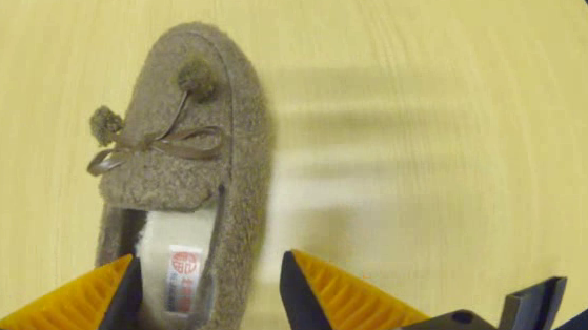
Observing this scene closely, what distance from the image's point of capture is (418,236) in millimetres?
222

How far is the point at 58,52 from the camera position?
0.264m

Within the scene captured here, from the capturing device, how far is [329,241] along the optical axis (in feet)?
0.739

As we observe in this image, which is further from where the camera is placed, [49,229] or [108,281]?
[49,229]

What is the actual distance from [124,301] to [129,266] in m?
0.027

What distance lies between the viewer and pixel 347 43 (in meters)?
0.247

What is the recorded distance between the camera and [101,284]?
11.2 centimetres

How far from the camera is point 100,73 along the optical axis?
25.6cm

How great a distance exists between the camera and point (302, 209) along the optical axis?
230 mm

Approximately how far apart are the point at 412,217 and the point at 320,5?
0.197 m

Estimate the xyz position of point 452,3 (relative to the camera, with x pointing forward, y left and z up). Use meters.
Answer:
(0.248, -0.149, 0.150)

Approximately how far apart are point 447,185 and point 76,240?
0.932ft

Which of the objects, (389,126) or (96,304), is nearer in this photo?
(96,304)

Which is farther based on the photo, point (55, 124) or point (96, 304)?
point (55, 124)

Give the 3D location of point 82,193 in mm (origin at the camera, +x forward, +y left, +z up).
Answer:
(239, 166, -31)

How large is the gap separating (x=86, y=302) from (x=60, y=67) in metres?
0.275

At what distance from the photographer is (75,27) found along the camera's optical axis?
0.268 metres

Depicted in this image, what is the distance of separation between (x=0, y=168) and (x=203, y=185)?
0.249 metres

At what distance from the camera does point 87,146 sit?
0.245 meters

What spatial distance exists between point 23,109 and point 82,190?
12.6cm

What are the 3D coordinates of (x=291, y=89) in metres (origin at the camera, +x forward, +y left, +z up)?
(0.244, 0.000, 0.062)
